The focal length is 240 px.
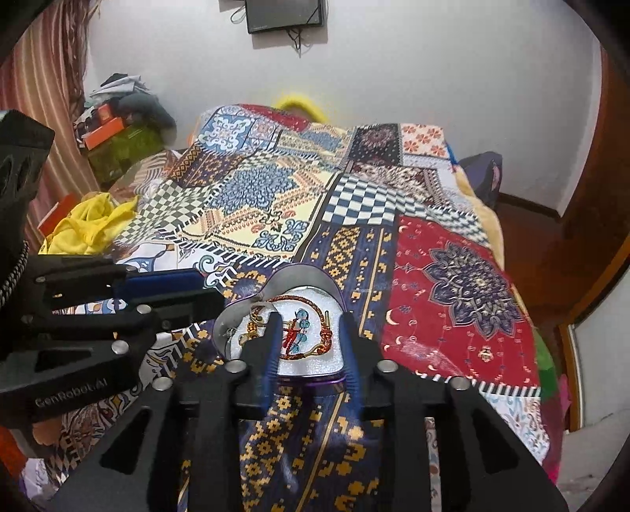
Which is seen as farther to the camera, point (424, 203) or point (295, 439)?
point (424, 203)

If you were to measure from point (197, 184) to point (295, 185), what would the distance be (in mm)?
272

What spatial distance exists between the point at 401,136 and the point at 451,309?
0.561m

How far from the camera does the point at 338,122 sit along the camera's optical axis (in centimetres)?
122.3

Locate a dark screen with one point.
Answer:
(285, 14)

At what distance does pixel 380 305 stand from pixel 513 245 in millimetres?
1403

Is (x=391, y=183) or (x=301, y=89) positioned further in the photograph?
(x=301, y=89)

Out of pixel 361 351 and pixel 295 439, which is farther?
pixel 295 439

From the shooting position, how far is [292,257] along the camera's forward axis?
0.243m

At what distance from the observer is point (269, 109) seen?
668 millimetres

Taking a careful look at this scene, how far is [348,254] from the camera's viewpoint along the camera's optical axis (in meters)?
0.238

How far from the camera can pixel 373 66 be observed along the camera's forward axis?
3.046ft

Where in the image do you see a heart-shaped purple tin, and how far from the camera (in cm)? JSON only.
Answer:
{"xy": [224, 350], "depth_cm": 15.3}

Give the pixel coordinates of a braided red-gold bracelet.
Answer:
[321, 312]

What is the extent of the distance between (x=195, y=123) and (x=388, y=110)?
1238 millimetres

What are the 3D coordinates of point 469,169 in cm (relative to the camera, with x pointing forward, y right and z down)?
(104.2, 88.2, -49.3)

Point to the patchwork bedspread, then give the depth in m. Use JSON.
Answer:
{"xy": [452, 275], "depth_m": 0.200}

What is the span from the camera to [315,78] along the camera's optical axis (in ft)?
3.439

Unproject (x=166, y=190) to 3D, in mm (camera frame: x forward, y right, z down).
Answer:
(457, -311, -156)

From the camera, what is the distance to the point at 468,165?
1.057m

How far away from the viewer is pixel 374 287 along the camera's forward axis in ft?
0.684
